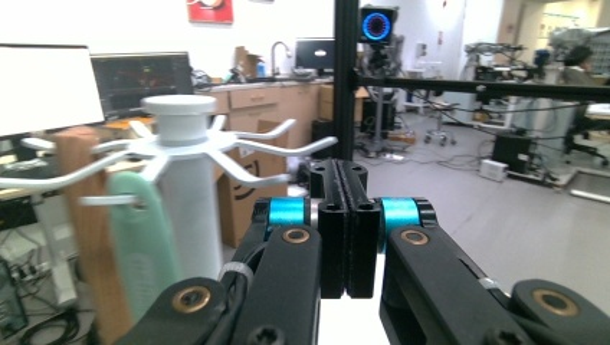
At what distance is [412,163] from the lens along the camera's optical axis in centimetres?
320.7

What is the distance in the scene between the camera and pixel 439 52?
16.732 ft

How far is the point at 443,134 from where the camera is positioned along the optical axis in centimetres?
396.0

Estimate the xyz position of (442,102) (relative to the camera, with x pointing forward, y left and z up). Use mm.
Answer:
(3882, -1728, 854)

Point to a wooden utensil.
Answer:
(82, 216)

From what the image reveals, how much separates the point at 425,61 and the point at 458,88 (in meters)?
4.632

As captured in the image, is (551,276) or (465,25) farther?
(465,25)

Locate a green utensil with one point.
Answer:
(144, 243)

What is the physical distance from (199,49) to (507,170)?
2.997 m

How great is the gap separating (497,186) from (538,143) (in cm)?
54.0

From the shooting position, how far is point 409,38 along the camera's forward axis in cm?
504.2

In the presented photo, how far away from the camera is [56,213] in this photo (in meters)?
1.561

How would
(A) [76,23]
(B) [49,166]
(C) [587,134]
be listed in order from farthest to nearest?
(C) [587,134], (A) [76,23], (B) [49,166]

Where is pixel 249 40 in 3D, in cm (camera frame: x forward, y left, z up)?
(321.7, 56.4, 134.8)

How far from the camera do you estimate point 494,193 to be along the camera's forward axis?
2.494 metres

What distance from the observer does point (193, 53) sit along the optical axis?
9.373 ft

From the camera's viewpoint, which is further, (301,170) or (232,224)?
(301,170)

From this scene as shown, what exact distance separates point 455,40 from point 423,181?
135.19 inches

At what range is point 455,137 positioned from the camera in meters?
4.091
